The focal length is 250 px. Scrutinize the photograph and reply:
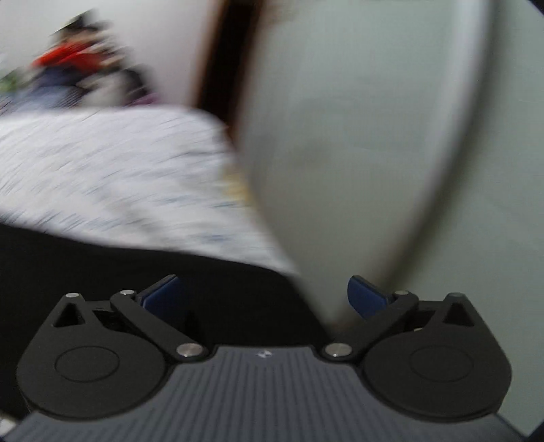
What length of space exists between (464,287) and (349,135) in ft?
1.286

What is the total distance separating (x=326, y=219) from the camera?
59.8cm

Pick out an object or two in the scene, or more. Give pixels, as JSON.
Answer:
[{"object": "pants", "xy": [102, 269]}]

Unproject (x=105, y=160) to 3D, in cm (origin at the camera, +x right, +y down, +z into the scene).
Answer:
(-26.1, -9.5, 34.4)

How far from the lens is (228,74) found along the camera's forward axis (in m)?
2.706

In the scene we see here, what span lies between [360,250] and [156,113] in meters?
0.668

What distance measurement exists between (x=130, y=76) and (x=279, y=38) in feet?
5.854

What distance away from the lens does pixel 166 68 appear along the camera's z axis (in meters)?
2.213

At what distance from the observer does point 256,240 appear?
268 millimetres

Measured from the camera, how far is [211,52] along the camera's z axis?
93.17 inches

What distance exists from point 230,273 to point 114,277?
0.098m

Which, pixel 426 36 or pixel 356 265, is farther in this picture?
pixel 356 265

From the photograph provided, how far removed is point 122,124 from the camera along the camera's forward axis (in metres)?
0.522

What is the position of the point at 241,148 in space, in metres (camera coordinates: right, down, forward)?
(-0.150, -0.427, 1.489)

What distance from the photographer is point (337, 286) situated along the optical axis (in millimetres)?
530

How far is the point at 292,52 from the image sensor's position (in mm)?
848

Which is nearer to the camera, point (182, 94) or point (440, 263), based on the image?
point (440, 263)

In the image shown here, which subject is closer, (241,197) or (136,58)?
(241,197)
